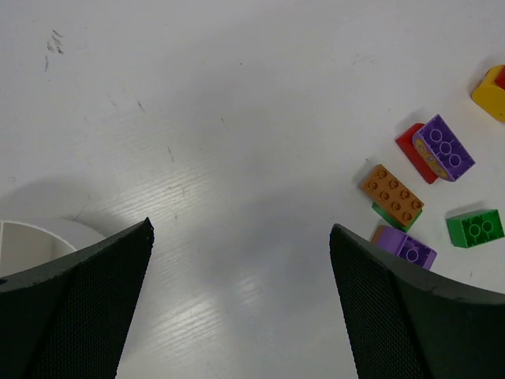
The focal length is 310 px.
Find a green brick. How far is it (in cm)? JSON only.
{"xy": [375, 207], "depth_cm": 32.9}
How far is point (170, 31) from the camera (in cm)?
32.3
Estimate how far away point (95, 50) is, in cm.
31.3
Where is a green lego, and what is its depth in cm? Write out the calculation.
Position in the image: (472, 229)
Endpoints: (471, 212), (479, 244)
Span in the image = √((479 - 471)² + (244 - 212)²) = 33 px
Actual span ≈ 3.5 cm
Depth = focal length × actual span / span in the image = 310 × 3.5 / 33 = 32.9 cm
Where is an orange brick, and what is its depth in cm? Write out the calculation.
Position in the image: (381, 185)
Endpoints: (369, 175), (415, 217)
Span in the image = √((415 - 369)² + (217 - 175)²) = 62 px
Actual span ≈ 6.5 cm
Depth = focal length × actual span / span in the image = 310 × 6.5 / 62 = 32.5 cm
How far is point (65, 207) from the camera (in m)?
0.304
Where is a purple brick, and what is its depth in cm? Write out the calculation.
Position in the image: (435, 141)
Endpoints: (423, 126), (461, 175)
Span in the image = √((461 - 423)² + (175 - 126)²) = 62 px
Actual span ≈ 6.4 cm
Depth = focal length × actual span / span in the image = 310 × 6.4 / 62 = 32.0 cm
